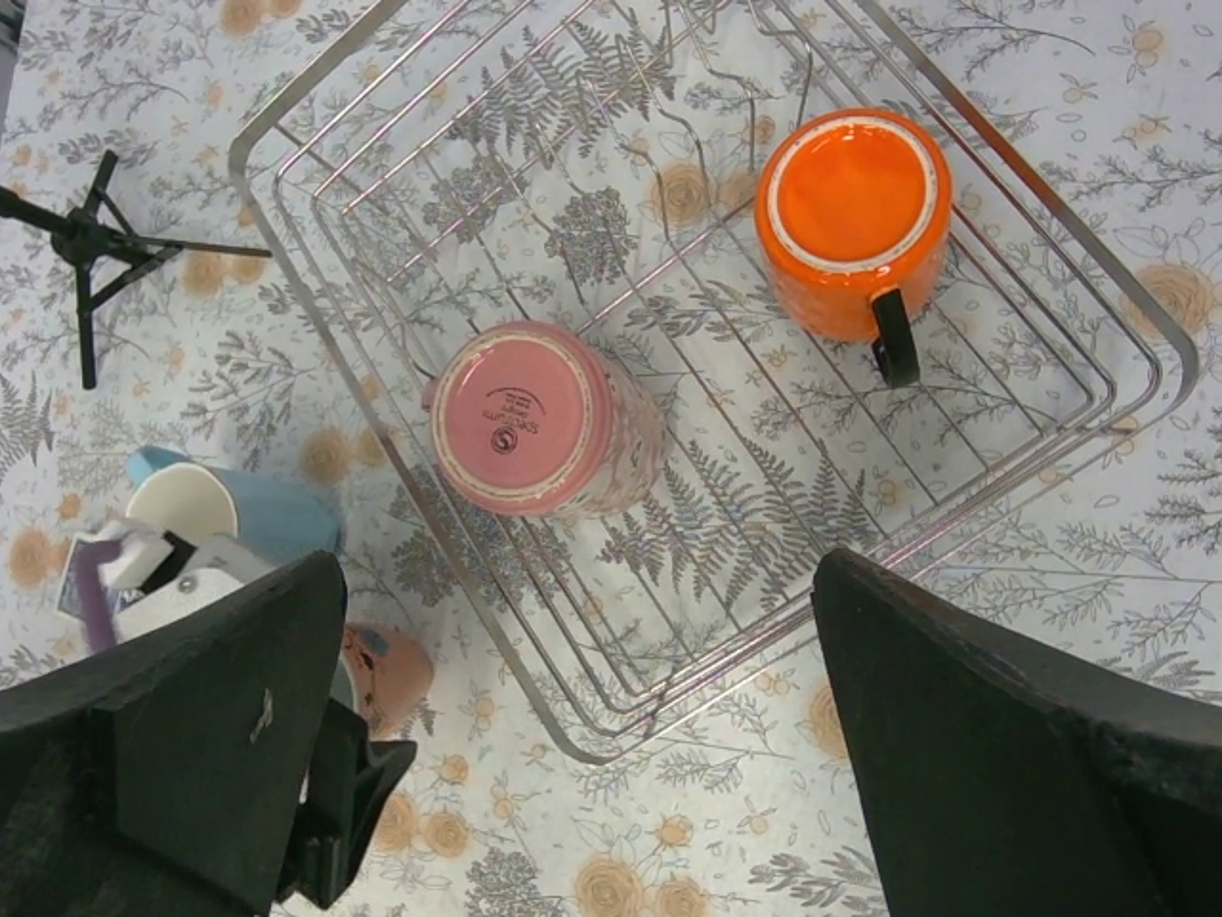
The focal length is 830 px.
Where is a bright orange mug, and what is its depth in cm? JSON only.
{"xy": [852, 199], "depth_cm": 35.5}
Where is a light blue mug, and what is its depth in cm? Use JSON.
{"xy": [201, 501], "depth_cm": 46.7}
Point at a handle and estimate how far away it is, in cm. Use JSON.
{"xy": [892, 348], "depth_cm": 36.8}
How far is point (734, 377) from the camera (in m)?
0.477
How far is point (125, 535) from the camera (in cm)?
34.9
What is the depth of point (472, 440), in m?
0.367
